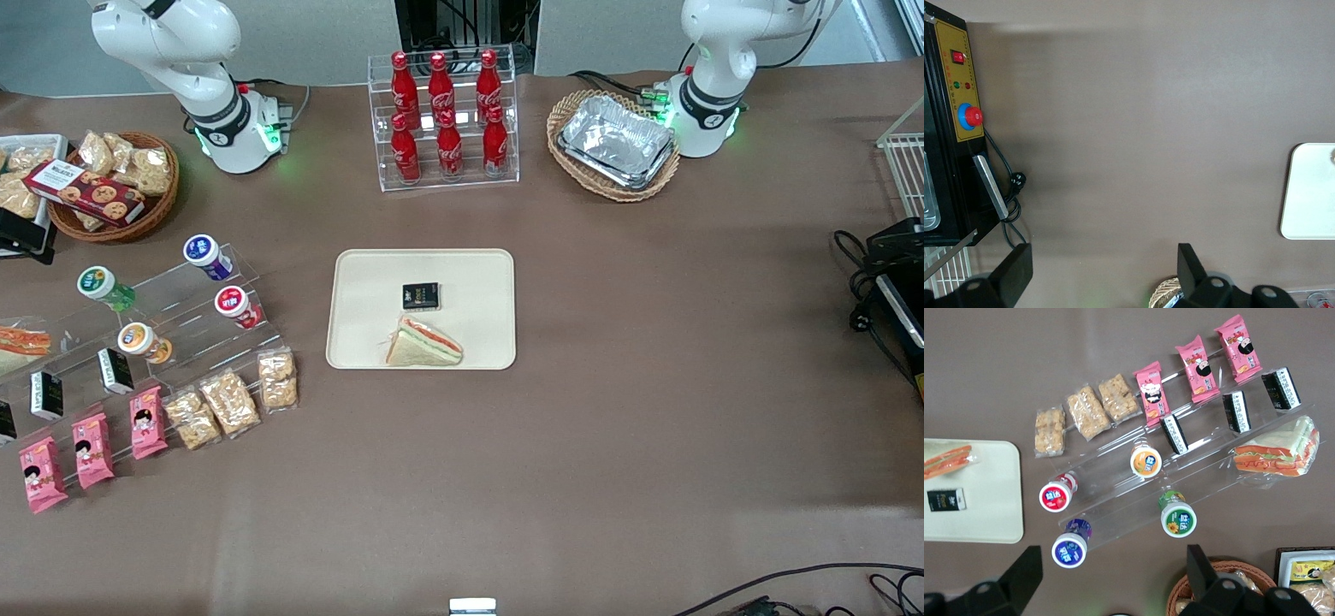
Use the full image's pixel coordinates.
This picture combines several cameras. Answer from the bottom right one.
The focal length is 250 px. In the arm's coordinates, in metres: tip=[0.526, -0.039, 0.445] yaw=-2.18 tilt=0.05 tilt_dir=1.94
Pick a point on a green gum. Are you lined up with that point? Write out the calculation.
Green gum: at (1179, 518)
Going straight down, the gripper lands at: (1132, 465)
Error right in the image ≈ 0.073 m
Error up in the image ≈ -0.076 m
Image right, in the arm's axes = (cos(yaw), sin(yaw)) = (cos(-2.18), sin(-2.18)) = (-0.572, -0.820)
Image up, in the arm's axes = (-sin(yaw), cos(yaw)) = (0.820, -0.572)
Move = error right × image right + error up × image up = 0.073 × (-0.572, -0.820) + (-0.076) × (0.820, -0.572) = (-0.104, -0.016) m
New position = tip + move = (0.526, -0.039) + (-0.104, -0.016) = (0.422, -0.055) m
Length of the move = √((-0.104)² + (-0.016)²) = 0.105 m
Lined up (within 0.02 m)? 0.105 ≥ 0.02, so no
